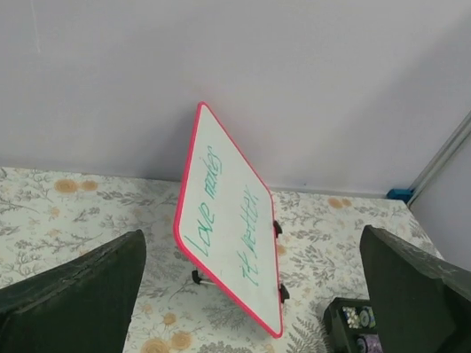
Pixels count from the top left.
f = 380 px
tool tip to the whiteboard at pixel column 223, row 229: 42.0 centimetres
